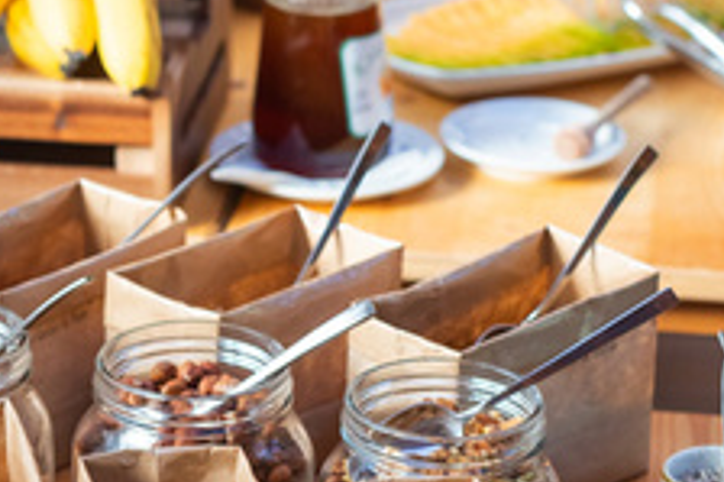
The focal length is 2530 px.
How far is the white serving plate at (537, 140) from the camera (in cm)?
180.8
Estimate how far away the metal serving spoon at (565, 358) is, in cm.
126.4
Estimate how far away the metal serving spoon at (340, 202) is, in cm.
138.3
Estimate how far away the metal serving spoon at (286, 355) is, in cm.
120.0
